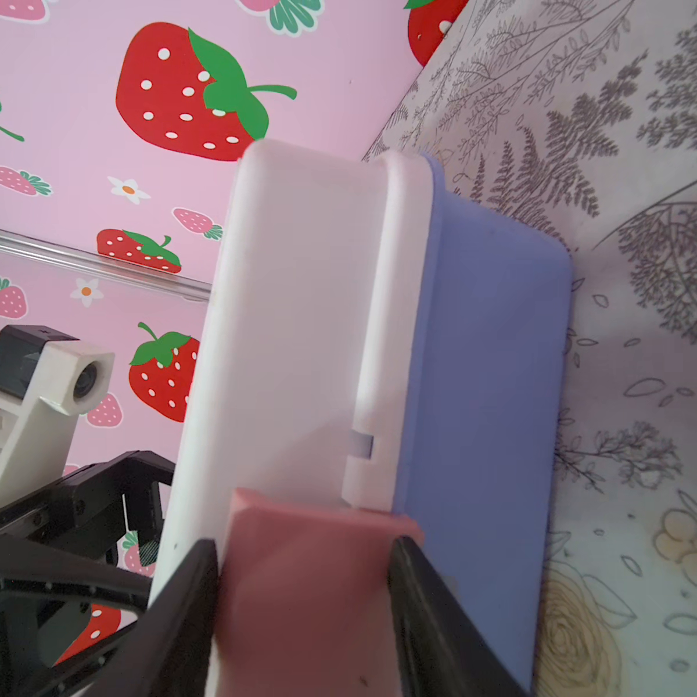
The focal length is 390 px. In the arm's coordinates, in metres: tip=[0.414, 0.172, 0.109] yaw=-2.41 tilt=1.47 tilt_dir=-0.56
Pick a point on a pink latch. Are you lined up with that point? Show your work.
Pink latch: at (297, 597)
Spot straight below the gripper: (302, 562)
Gap right in the image ≈ -0.003 m
Gap up in the image ≈ -0.006 m
Image right, in the arm's axes = (cos(yaw), sin(yaw)) = (cos(-2.41), sin(-2.41)) = (-0.744, -0.668)
Image up, in the arm's axes = (-sin(yaw), cos(yaw)) = (0.668, -0.744)
Move = gap right × image right + gap up × image up = -0.003 × (-0.744, -0.668) + (-0.006) × (0.668, -0.744) = (-0.002, 0.006) m
New position = tip + move = (0.414, 0.172) + (-0.002, 0.006) = (0.412, 0.178) m
Length of the move = √((-0.002)² + 0.006²) = 0.006 m
Lined up (within 0.02 m)? 0.006 < 0.02, so yes
